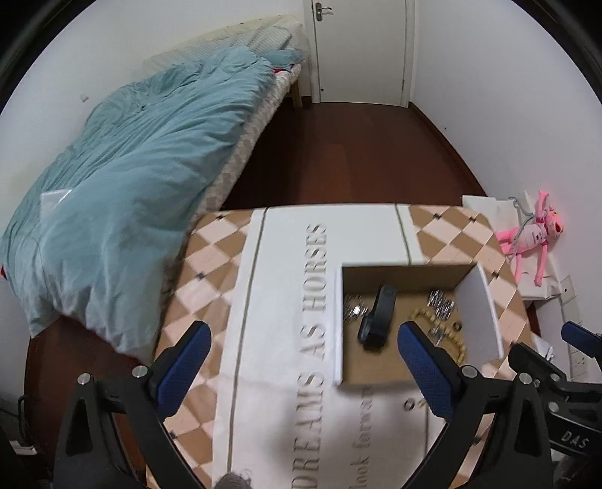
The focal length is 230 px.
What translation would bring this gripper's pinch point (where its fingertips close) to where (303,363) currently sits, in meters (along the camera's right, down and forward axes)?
(0.002, 0.090, 0.116)

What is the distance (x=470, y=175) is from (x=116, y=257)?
1.51 metres

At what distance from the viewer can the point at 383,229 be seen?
1.141 ft

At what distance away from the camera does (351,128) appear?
146.3 cm

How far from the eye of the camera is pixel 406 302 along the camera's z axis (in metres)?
0.27

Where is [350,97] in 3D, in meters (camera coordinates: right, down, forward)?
(0.455, -1.480, 1.767)

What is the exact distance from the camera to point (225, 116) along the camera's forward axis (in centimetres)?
47.4

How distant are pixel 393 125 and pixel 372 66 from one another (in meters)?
0.67

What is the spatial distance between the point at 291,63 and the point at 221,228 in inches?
58.26

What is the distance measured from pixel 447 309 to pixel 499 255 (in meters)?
0.17

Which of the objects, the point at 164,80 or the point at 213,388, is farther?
the point at 164,80

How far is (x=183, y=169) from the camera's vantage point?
345 mm

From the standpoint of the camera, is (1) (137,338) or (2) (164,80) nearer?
(1) (137,338)

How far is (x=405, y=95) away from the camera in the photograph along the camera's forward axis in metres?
1.64

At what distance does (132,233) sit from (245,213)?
7.87 inches

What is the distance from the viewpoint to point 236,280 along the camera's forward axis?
0.32m

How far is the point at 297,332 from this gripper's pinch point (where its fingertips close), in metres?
0.15

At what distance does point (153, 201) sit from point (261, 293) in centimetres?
21.2

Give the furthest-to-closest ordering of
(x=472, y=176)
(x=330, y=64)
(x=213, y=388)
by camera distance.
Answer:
1. (x=330, y=64)
2. (x=472, y=176)
3. (x=213, y=388)

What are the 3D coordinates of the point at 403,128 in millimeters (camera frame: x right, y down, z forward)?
(784, -985, 1462)

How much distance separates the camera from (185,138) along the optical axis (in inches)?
14.63

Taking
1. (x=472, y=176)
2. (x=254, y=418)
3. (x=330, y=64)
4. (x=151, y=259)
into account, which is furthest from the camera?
(x=330, y=64)

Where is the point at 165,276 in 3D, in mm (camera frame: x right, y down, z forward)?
(-210, 32, 309)

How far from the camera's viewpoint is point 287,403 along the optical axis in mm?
219

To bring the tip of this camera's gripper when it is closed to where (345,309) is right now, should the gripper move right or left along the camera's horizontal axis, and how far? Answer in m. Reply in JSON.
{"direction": "right", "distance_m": 0.054}

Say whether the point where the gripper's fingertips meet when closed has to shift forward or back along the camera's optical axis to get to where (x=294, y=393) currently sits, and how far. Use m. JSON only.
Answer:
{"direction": "forward", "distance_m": 0.096}

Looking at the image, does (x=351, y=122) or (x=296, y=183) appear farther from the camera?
(x=351, y=122)
